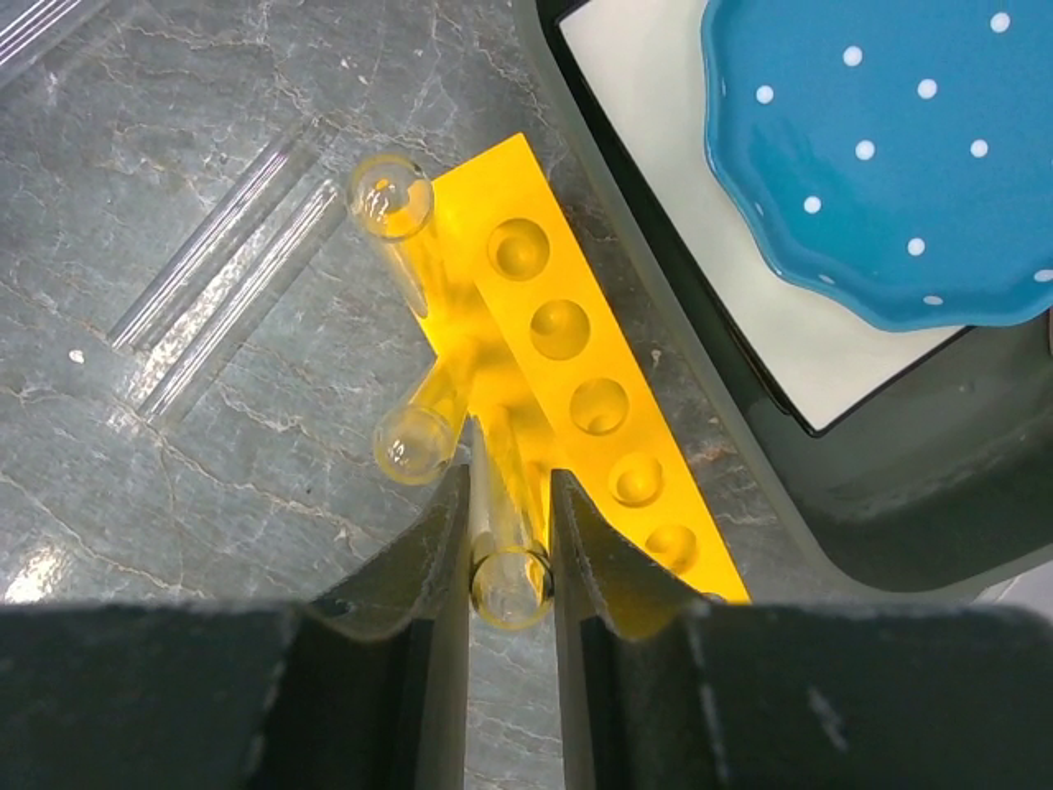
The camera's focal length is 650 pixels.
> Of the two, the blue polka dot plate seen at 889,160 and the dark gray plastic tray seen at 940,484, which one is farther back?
the dark gray plastic tray
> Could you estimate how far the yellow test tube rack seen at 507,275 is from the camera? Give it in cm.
about 23.1 centimetres
